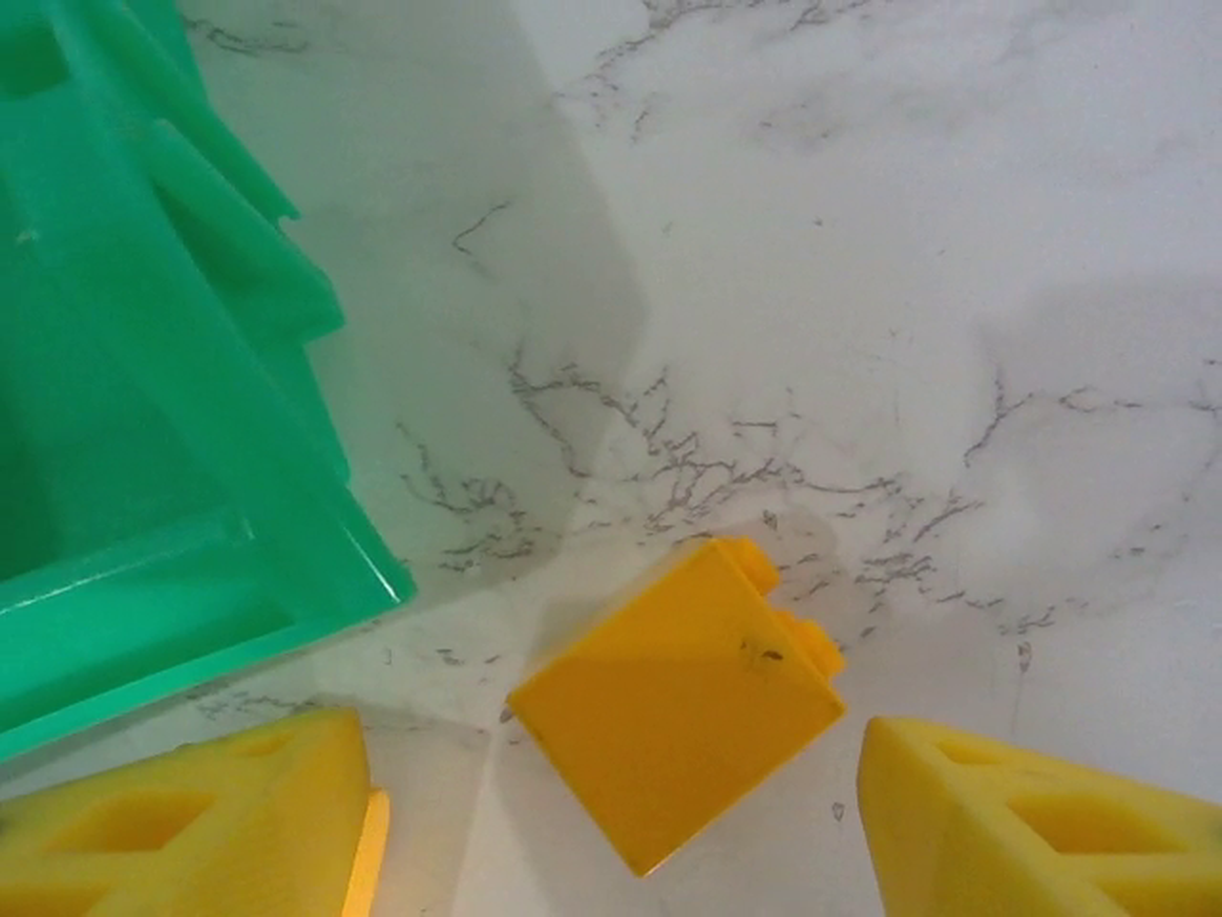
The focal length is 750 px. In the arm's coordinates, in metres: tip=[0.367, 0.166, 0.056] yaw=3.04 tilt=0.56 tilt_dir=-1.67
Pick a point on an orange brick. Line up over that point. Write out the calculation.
Orange brick: at (673, 698)
Going straight down, the gripper lands at: (616, 727)
Error right in the image ≈ 0.008 m
Error up in the image ≈ 0.004 m
Image right, in the arm's axes = (cos(yaw), sin(yaw)) = (cos(3.04), sin(3.04)) = (-0.995, 0.101)
Image up, in the arm's axes = (-sin(yaw), cos(yaw)) = (-0.101, -0.995)
Move = error right × image right + error up × image up = 0.008 × (-0.995, 0.101) + 0.004 × (-0.101, -0.995) = (-0.008, -0.003) m
New position = tip + move = (0.367, 0.166) + (-0.008, -0.003) = (0.359, 0.163) m
Length of the move = √((-0.008)² + (-0.003)²) = 0.009 m
Already lined up (within 0.02 m)? 0.009 < 0.02, so yes
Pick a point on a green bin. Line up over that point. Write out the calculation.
Green bin: at (172, 497)
Going straight down, the gripper lands at: (616, 727)
Error right in the image ≈ -0.083 m
Error up in the image ≈ 0.035 m
Image right, in the arm's axes = (cos(yaw), sin(yaw)) = (cos(3.04), sin(3.04)) = (-0.995, 0.101)
Image up, in the arm's axes = (-sin(yaw), cos(yaw)) = (-0.101, -0.995)
Move = error right × image right + error up × image up = -0.083 × (-0.995, 0.101) + 0.035 × (-0.101, -0.995) = (0.079, -0.043) m
New position = tip + move = (0.367, 0.166) + (0.079, -0.043) = (0.446, 0.123) m
Length of the move = √(0.079² + (-0.043)²) = 0.090 m
Already lined up (within 0.02 m)? 0.090 ≥ 0.02, so no
